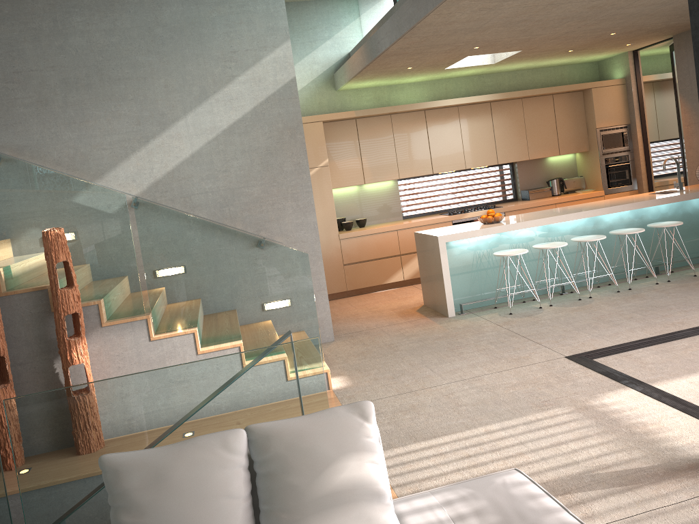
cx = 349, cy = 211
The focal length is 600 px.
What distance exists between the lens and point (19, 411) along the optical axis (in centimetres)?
249

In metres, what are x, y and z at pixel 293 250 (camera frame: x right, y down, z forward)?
(-0.45, 0.31, 4.86)

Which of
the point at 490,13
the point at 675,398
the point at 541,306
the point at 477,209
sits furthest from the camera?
the point at 477,209

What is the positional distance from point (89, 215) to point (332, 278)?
4312 millimetres

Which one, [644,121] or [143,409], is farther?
[644,121]

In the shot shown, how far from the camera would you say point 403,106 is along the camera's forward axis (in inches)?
336

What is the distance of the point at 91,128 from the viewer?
5739mm

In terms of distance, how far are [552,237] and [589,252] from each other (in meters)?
0.52

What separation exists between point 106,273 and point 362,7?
19.1 ft

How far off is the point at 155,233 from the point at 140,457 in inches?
111

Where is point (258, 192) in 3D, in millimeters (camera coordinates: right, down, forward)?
(-921, -196, 6100)

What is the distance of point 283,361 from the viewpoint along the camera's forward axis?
2.73 meters

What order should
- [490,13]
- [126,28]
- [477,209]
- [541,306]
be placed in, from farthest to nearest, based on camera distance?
[477,209], [541,306], [126,28], [490,13]

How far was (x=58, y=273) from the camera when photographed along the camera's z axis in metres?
4.48

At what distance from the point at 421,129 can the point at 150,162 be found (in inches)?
168

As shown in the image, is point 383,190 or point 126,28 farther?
point 383,190

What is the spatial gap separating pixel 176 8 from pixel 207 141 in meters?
1.32

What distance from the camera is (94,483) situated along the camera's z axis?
2.57 m

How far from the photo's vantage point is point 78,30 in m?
5.69

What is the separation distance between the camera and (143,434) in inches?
102

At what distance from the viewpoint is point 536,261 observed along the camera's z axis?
698 cm

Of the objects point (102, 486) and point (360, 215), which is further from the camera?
point (360, 215)

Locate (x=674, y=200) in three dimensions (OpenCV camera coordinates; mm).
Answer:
(3867, -133, 7171)
